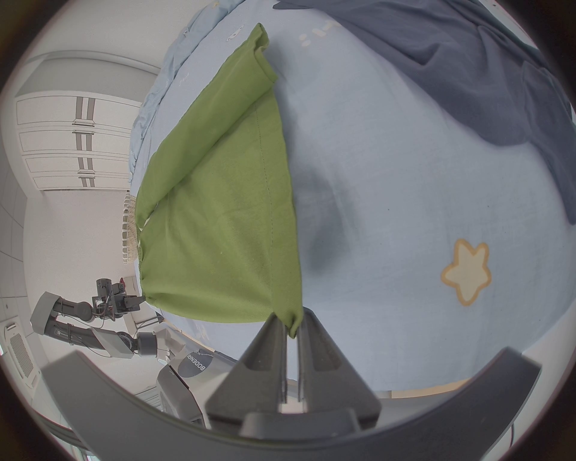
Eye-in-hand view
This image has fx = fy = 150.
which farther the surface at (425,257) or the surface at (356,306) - The surface at (356,306)
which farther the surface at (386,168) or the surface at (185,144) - The surface at (185,144)
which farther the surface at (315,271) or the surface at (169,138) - The surface at (169,138)
